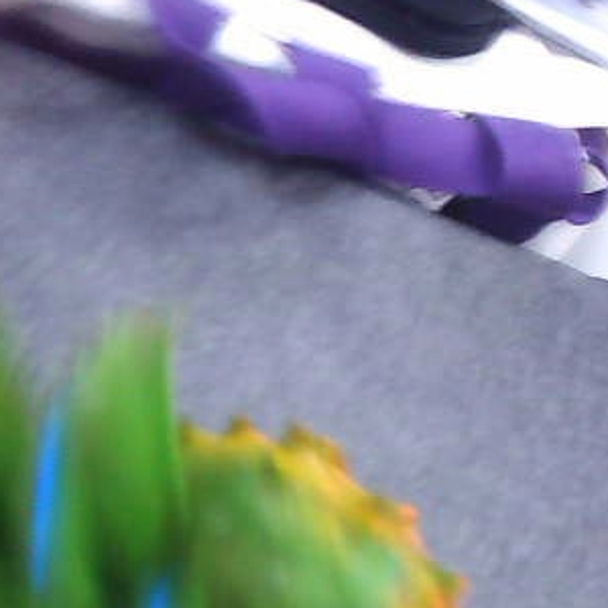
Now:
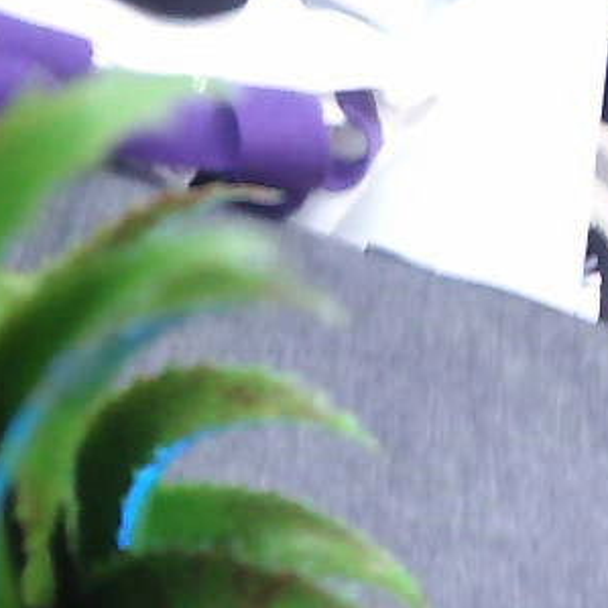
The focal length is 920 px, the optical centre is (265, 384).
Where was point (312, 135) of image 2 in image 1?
[568, 166]
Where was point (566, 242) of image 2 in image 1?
out of view
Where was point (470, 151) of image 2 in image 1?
out of view
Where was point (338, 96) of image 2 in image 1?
[580, 133]
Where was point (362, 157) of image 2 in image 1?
[602, 195]
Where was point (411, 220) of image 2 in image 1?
out of view
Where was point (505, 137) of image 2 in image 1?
out of view
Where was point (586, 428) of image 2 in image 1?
out of view
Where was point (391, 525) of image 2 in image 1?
out of view
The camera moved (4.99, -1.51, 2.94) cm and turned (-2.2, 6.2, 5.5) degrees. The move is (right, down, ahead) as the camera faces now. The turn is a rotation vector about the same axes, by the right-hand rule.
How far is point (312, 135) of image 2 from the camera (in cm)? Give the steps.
Match in image 1: (568, 166)
Lens distortion: small
With the camera's turn undone = (568, 166) rotated by (2.2, -6.2, -5.5) degrees = (440, 112)
Parallax in x = 440 - 312 = 128 px
Pixels from centre = 440 - 265 = 175 px
Depth = (focal length * move right - pixels from centre * move ahead) / parallax = (920 * 4.99 - 175 * 2.94) / 128 = (4590.8 - 514.5) / 128 = 4076.3 / 128 = 31.8 cm
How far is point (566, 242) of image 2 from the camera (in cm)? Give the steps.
Match in image 1: out of view, so can't triangulate
Depth ~ 41.3 cm
